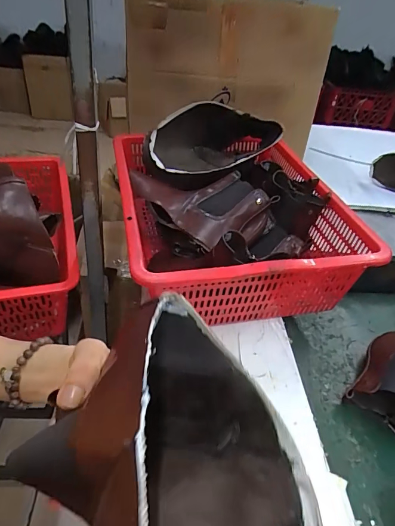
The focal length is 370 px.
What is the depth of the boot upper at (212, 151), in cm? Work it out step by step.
Edge pixels: (154, 177), (274, 121)
Actual size ~ 25.9 cm
Size in pixels = sqrt((274 - 154)**2 + (177 - 121)**2) = 132 px
Distance from the camera = focal length * actual size / size in pixels = 370 * 25.9 / 132 = 72.6 cm
